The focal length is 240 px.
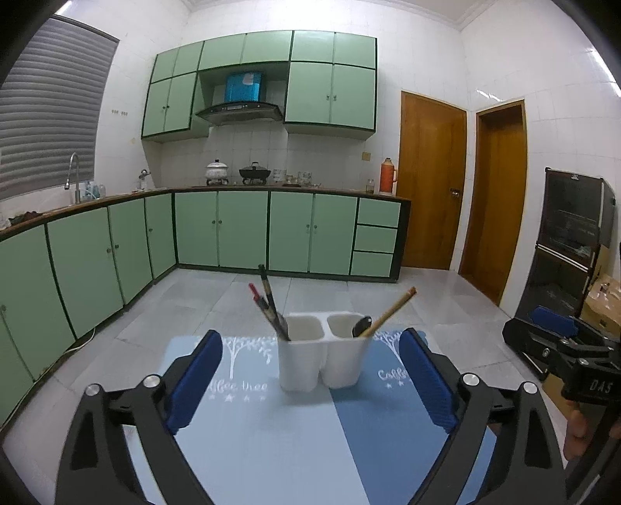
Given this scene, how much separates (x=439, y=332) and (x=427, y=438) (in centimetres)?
132.9

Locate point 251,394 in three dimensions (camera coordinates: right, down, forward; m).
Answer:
(-0.100, 0.219, 0.349)

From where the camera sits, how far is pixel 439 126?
205.7 centimetres

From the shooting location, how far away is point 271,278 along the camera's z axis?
207.2 cm

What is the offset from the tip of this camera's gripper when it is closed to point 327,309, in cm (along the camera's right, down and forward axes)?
(12.0, 28.0, 149.9)

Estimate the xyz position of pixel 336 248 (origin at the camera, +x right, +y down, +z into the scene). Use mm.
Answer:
(223, -132, 2017)

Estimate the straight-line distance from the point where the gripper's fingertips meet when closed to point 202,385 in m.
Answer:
0.066

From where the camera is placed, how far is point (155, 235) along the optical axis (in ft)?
5.495

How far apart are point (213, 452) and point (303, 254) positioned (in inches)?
72.74

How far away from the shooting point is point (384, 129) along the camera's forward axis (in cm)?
211.7

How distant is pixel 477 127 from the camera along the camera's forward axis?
6.214 feet

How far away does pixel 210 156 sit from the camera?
223.2 cm

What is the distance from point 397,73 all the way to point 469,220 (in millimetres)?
1856

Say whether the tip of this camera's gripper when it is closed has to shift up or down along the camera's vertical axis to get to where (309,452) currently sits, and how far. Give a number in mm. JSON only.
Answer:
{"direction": "down", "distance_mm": 226}

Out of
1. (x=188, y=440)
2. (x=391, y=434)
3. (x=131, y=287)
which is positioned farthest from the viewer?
(x=131, y=287)

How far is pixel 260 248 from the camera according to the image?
203.4cm

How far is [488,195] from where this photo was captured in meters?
2.098

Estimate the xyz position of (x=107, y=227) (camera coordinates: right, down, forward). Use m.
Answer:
(-1.271, -0.231, 1.071)

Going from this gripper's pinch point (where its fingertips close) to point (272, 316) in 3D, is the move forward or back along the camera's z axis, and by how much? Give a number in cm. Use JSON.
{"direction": "forward", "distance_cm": 15.8}

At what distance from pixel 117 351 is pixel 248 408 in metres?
1.169

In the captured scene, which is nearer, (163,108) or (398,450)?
(398,450)

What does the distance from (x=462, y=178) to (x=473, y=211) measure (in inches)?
16.42

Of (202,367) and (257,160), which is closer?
(202,367)

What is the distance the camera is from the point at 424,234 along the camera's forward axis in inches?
98.46

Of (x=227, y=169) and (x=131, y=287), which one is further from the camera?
(x=227, y=169)

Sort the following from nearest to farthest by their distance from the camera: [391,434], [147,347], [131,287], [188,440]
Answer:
[188,440] < [391,434] < [147,347] < [131,287]

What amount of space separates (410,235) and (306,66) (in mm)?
2059
